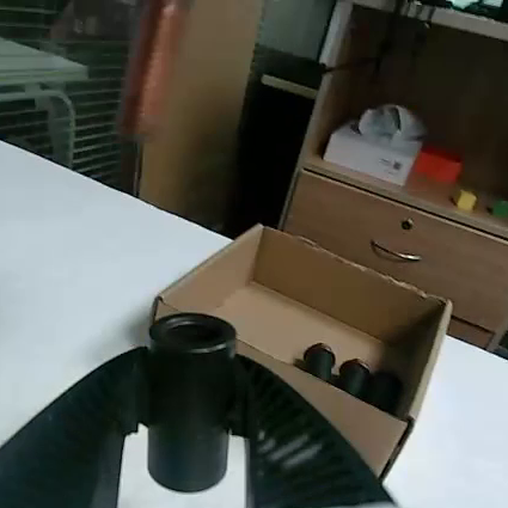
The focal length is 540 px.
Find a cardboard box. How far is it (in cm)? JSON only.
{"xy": [288, 295], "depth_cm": 43.5}
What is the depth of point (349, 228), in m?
1.18
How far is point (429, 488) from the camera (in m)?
0.30
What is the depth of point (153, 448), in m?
0.13
